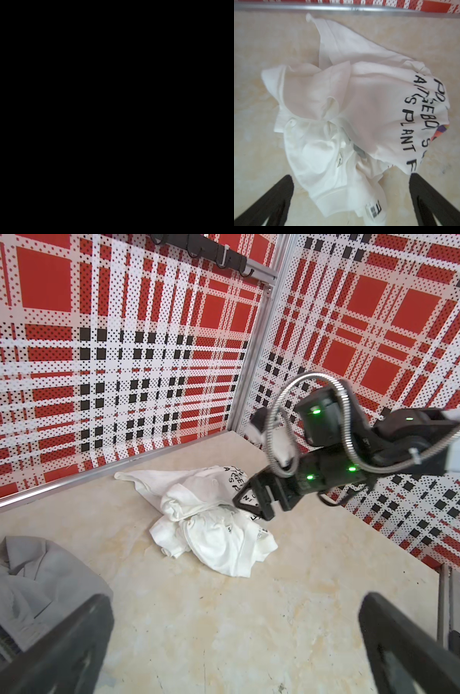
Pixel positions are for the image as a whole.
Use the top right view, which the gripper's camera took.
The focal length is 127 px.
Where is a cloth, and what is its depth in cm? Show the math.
Position in the image: (346, 117)
Opposite edges: (266, 69), (417, 168)
Apparent size = √((417 - 266)² + (168 - 69)²) = 181 px
Real size ≈ 22.6 cm
Distance from the camera = focal length × real size / apparent size = 127 × 22.6 / 181 = 15.9 cm
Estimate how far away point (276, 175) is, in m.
0.211
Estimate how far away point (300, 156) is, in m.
0.184
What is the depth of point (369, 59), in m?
0.261
